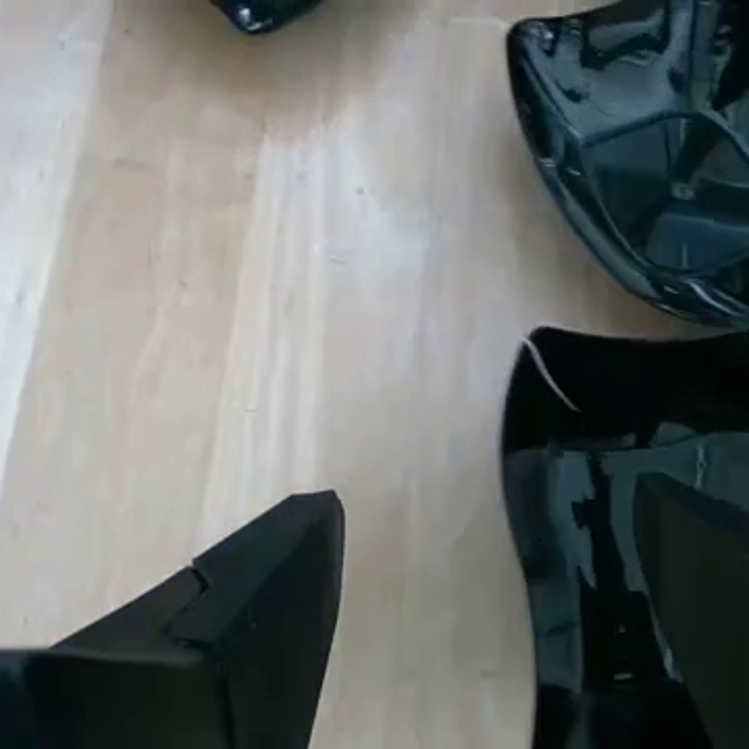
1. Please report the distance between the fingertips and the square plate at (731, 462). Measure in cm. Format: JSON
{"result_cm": 7.6}
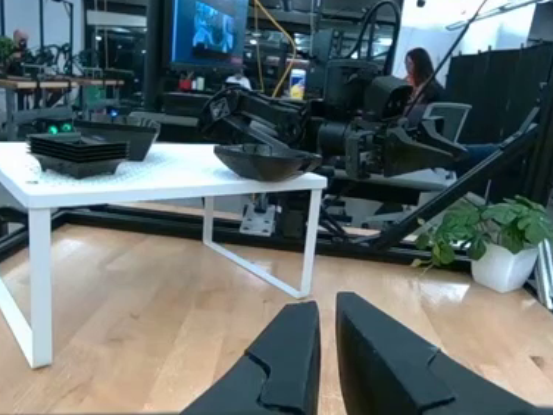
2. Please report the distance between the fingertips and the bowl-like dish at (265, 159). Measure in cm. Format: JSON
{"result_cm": 39.8}
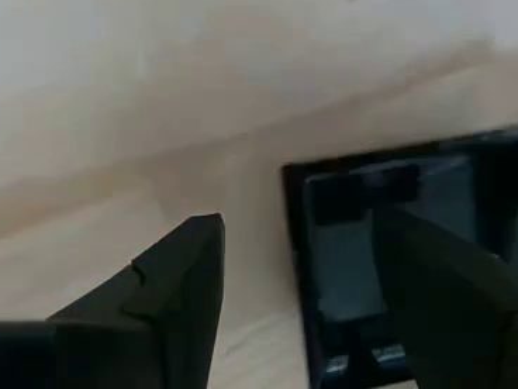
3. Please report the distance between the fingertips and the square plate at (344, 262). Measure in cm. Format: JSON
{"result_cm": 2.2}
